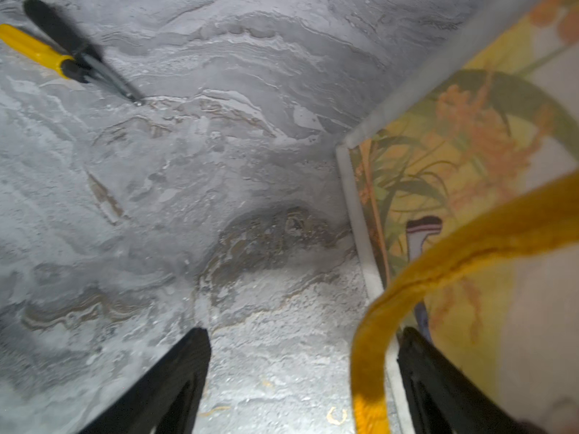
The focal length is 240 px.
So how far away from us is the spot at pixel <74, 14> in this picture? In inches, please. Around 9.6 in.
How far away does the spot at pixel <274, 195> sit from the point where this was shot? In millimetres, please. 217 mm or so.
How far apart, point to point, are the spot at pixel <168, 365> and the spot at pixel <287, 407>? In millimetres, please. Roughly 141 mm.
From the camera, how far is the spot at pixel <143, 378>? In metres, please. Close to 0.074 m.
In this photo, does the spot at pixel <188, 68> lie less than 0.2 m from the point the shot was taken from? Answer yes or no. No
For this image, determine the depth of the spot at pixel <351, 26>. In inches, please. Around 10.4 in.
